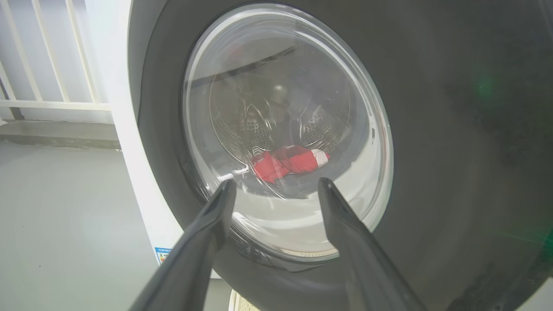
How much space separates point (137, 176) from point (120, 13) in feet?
0.920

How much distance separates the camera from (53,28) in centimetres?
82.3

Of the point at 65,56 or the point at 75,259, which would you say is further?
the point at 65,56

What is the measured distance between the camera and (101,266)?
575 millimetres

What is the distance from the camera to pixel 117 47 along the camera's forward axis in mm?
298

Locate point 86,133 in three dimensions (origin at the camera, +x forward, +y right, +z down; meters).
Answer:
(1.096, -1.010, -0.093)

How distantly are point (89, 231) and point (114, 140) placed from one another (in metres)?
0.557

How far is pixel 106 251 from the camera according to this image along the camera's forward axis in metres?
0.622

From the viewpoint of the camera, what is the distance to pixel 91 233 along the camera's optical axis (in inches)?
26.68

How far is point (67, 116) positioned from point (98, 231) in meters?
0.816

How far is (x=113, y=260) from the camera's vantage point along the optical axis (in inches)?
23.40

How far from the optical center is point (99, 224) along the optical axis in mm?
711

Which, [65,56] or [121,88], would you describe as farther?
[65,56]

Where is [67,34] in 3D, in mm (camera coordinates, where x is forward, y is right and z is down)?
(841, -883, -493)

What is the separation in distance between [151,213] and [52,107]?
1087mm

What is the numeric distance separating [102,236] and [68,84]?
31.01 inches

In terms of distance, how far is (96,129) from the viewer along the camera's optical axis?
1.134 meters

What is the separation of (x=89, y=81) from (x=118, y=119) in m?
0.893

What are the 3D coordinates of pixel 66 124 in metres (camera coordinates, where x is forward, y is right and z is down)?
(1.135, -1.172, -0.149)

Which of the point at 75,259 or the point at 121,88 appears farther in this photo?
the point at 75,259

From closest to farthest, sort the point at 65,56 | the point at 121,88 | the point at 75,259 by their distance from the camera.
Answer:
the point at 121,88 → the point at 75,259 → the point at 65,56

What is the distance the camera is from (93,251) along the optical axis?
61.5cm

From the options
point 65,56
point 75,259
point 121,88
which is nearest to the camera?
point 121,88
